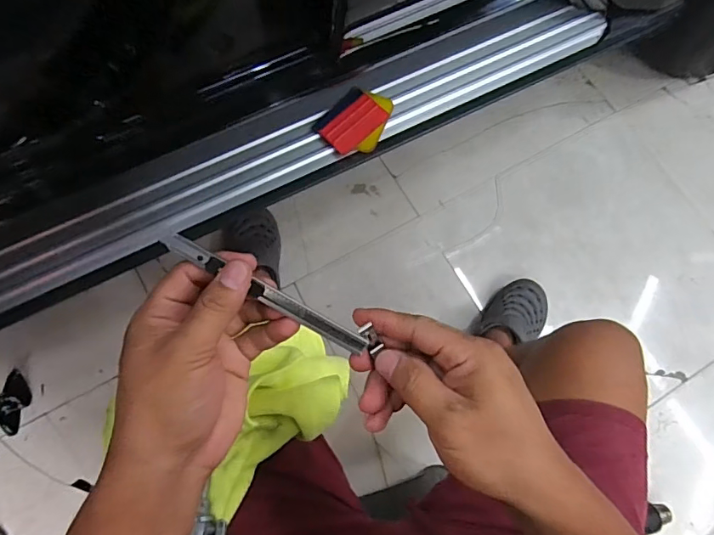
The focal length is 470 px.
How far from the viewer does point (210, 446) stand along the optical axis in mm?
265

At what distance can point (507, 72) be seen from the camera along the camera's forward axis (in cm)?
78.1

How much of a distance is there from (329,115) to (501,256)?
0.53 metres

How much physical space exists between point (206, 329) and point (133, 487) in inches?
3.30

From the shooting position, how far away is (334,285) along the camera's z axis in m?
1.01

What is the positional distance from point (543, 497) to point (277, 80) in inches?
23.01

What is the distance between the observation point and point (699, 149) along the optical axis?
45.36 inches

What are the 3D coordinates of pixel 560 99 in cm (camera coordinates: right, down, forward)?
(50.9, -42.0, 118.4)

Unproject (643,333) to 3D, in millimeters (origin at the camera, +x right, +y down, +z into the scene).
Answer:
(616, 141, 1015)

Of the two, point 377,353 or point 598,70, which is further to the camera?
point 598,70

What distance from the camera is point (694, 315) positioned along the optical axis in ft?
3.40

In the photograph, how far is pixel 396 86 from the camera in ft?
2.46

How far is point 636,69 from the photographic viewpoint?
122.1 centimetres

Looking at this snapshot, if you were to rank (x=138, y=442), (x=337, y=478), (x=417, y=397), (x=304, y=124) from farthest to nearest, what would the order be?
(x=304, y=124) → (x=337, y=478) → (x=417, y=397) → (x=138, y=442)

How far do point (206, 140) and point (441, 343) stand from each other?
510 millimetres

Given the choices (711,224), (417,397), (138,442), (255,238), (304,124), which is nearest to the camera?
(138,442)

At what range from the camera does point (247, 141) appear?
26.69 inches

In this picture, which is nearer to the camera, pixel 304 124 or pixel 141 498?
pixel 141 498

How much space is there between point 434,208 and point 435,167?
0.10m

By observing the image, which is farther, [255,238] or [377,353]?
[255,238]

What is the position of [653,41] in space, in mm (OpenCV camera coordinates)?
(643, -491, 1026)

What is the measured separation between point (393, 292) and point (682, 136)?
2.731 feet

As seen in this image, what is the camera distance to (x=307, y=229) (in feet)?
3.39
